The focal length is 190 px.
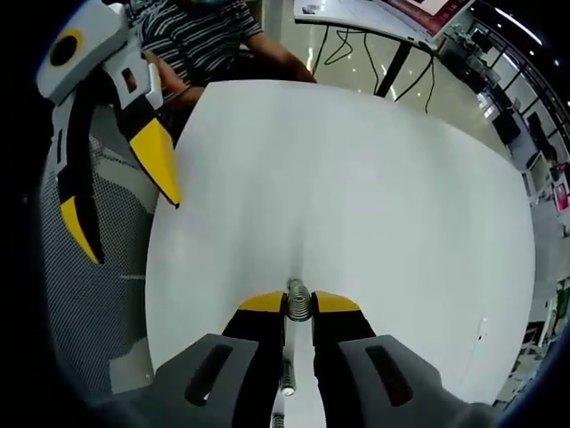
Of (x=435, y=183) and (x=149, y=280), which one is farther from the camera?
(x=435, y=183)

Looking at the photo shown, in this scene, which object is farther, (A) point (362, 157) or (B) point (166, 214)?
(A) point (362, 157)

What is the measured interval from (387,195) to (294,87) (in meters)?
0.24

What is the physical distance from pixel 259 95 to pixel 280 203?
7.81 inches

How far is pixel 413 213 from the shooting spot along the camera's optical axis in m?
0.23

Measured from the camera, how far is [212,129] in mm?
248

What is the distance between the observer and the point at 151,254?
0.19 meters

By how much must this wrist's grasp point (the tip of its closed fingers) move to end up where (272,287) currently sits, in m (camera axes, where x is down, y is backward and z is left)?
(0.020, -0.066, 0.026)

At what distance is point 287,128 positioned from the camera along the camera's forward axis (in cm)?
25.3

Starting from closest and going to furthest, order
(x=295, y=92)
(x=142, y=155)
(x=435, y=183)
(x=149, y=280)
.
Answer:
(x=142, y=155) < (x=149, y=280) < (x=435, y=183) < (x=295, y=92)

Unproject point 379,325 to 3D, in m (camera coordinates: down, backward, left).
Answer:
(0.137, -0.182, -0.105)

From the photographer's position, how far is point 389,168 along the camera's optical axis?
245 millimetres

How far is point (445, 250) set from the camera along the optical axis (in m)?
0.21

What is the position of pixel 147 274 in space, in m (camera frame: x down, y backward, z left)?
(0.081, -0.182, 0.189)

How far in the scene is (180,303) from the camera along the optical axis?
0.18m

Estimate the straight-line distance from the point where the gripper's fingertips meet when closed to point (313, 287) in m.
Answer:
0.07

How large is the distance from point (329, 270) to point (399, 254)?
96 millimetres

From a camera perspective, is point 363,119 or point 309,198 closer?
point 309,198

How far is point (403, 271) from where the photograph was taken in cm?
20.3

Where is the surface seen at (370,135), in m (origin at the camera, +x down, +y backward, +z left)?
(-0.118, -0.261, -0.122)

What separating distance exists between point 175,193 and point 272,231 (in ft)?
0.44

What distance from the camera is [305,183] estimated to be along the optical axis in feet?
0.75

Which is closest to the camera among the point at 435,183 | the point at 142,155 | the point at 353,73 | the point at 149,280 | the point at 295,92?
the point at 142,155

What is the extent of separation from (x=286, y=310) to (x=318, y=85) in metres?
0.35

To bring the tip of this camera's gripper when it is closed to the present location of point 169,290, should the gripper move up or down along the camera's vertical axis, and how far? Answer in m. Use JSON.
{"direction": "down", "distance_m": 0.033}

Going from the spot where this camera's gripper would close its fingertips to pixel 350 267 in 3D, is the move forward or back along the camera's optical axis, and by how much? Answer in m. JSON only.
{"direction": "forward", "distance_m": 0.077}

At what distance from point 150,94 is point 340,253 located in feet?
0.74
